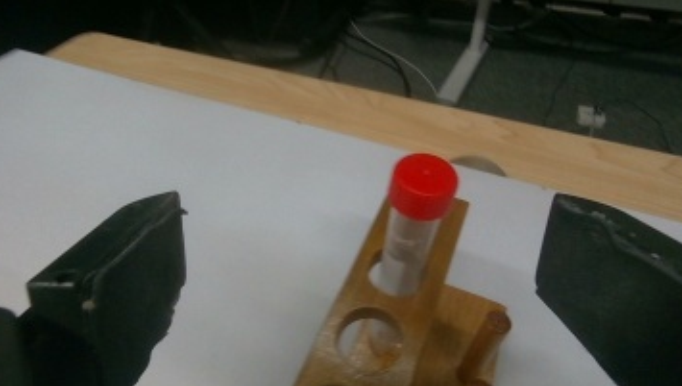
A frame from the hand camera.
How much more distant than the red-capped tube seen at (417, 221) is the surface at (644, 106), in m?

1.252 metres

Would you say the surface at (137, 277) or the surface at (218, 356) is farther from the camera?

The surface at (218, 356)

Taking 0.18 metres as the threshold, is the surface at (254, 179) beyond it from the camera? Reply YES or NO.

YES

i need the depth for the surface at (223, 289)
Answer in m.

0.255 metres

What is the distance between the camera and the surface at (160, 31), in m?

1.440 metres

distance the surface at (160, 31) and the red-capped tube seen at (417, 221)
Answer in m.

1.578 metres

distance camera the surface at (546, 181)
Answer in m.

0.335 metres

